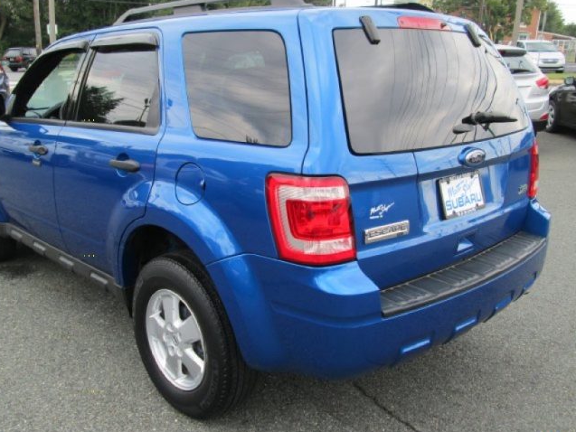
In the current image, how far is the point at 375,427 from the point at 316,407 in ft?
1.02

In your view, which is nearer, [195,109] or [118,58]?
[195,109]

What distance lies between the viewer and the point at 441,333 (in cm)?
242

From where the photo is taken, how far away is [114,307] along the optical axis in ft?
12.6

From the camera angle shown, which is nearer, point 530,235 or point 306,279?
point 306,279

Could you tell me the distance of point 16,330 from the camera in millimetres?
3468

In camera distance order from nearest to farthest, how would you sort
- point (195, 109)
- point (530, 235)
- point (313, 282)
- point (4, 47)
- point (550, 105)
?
point (313, 282), point (195, 109), point (530, 235), point (550, 105), point (4, 47)

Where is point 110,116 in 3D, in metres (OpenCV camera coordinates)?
(-0.96, -0.54, 3.03)

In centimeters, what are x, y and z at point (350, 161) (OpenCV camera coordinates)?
(23, -21, 215)

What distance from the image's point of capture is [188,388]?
2664mm

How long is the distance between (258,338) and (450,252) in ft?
3.09

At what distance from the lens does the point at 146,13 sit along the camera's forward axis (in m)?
3.56

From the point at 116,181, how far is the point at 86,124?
1.79 feet

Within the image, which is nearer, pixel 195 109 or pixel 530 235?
pixel 195 109

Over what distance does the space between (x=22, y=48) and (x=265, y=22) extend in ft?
158

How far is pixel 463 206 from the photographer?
2602 mm

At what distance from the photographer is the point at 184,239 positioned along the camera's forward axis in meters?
2.43

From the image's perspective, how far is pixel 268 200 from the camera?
2.15m

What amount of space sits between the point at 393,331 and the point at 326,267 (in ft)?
1.23

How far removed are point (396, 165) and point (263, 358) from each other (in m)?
0.94

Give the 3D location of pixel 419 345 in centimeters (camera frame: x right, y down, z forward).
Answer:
(53, 53, 234)

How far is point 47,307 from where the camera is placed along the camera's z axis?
380 centimetres

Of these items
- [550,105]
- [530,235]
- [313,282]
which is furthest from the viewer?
[550,105]
